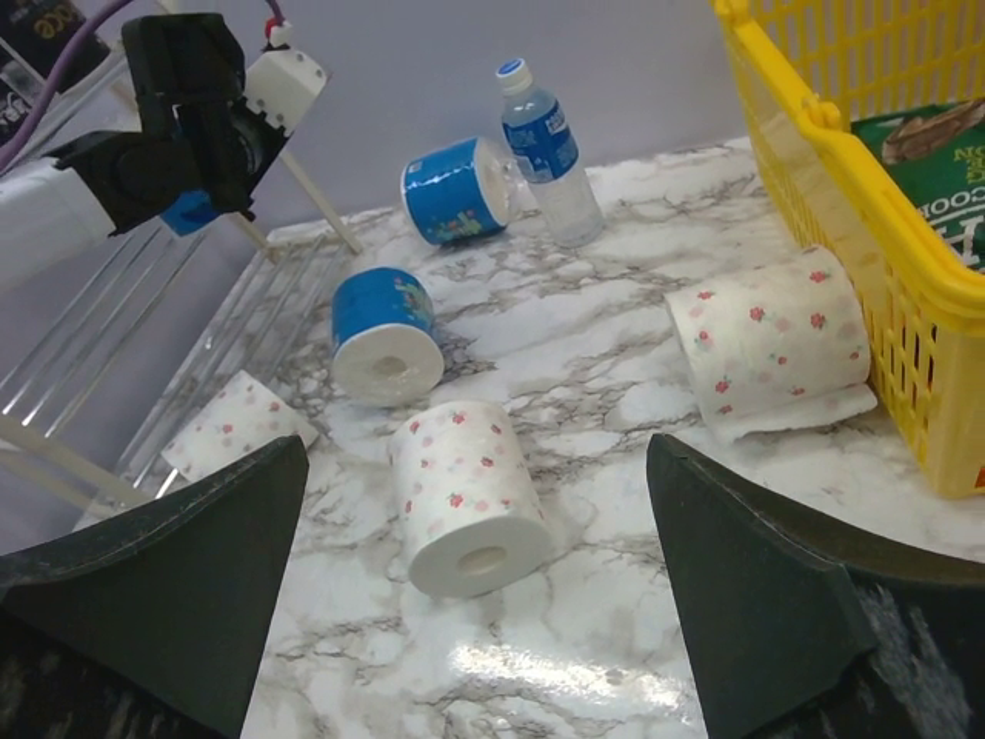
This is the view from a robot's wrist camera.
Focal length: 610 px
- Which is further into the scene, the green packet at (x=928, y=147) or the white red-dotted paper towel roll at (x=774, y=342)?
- The green packet
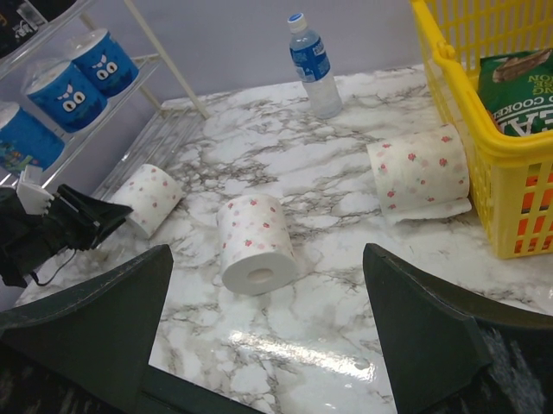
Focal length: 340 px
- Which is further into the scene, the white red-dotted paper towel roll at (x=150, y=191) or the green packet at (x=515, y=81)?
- The white red-dotted paper towel roll
